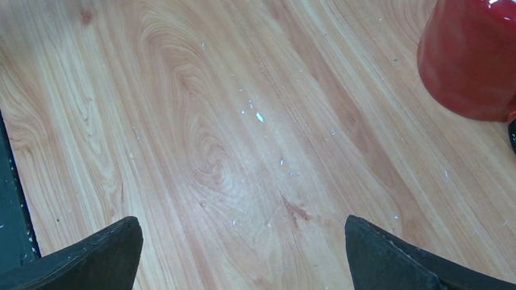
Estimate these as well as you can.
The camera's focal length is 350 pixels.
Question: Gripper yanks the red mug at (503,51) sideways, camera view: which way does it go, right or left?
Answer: left

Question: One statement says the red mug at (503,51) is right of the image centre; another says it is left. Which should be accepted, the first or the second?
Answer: the first

